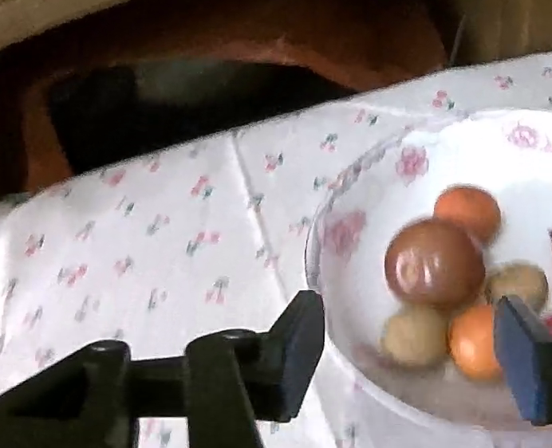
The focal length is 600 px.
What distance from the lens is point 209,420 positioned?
3.17 inches

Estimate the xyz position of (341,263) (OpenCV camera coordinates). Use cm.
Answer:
(2.9, 1.8, 26.9)

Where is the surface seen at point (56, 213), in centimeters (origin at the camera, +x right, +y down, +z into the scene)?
(-14.4, -0.4, 36.7)

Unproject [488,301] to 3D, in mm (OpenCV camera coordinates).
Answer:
(87, 33, 233)

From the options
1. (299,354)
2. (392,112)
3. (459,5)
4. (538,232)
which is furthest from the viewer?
(459,5)

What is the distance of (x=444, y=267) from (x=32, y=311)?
0.743 feet

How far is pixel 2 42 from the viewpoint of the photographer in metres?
0.313

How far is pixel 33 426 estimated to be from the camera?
0.239 feet

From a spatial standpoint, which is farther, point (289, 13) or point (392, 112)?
point (289, 13)

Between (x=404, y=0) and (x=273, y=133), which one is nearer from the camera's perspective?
(x=273, y=133)

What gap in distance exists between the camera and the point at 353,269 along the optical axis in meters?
0.270

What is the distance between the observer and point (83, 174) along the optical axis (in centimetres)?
43.3

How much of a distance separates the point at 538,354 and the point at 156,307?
0.756 feet

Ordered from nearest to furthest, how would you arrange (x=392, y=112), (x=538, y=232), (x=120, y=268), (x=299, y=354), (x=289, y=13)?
(x=299, y=354) → (x=538, y=232) → (x=120, y=268) → (x=392, y=112) → (x=289, y=13)

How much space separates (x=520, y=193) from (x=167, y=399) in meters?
0.244

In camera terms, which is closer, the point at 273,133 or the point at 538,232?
the point at 538,232

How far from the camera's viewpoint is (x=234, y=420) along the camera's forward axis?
80 mm

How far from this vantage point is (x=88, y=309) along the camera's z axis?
31.0cm

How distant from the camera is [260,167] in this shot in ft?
1.179

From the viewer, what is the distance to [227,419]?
8.0 centimetres

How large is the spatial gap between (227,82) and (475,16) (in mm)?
215

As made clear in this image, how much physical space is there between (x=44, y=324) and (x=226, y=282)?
107 mm

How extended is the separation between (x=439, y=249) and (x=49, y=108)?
305 millimetres
